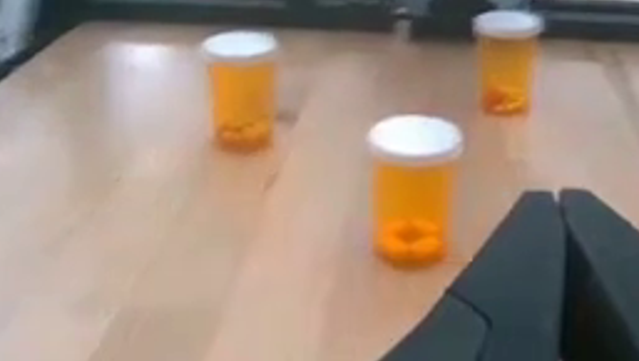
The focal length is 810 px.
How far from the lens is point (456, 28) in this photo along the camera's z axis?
70.7 centimetres

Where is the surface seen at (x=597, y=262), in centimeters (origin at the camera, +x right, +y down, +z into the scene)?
(2.9, 0.9, 8.1)

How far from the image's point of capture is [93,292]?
15.88 inches

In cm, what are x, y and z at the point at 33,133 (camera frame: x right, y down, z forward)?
(-17.8, -3.2, 55.4)

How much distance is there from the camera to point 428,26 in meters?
0.707

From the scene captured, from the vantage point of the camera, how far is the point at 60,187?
0.491 m

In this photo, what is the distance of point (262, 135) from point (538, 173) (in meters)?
0.178

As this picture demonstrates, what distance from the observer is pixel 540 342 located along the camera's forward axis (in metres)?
0.066

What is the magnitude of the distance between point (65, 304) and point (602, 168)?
1.016ft

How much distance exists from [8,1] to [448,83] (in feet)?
1.175

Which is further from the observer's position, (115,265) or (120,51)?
(120,51)

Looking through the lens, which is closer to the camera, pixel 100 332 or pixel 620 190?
pixel 100 332

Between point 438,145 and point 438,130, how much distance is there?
14 millimetres

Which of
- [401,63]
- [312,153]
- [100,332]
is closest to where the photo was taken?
[100,332]

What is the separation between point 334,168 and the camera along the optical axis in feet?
1.642

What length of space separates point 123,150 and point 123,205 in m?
0.067

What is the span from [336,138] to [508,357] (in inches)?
18.75

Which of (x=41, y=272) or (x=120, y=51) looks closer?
(x=41, y=272)

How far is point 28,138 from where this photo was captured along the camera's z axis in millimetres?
551

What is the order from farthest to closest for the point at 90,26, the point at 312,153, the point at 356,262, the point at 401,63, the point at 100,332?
the point at 90,26
the point at 401,63
the point at 312,153
the point at 356,262
the point at 100,332

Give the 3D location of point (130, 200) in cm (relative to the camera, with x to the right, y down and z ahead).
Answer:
(-10.1, 1.0, 47.6)

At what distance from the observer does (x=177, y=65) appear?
2.148 ft

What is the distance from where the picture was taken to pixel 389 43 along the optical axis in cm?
69.6
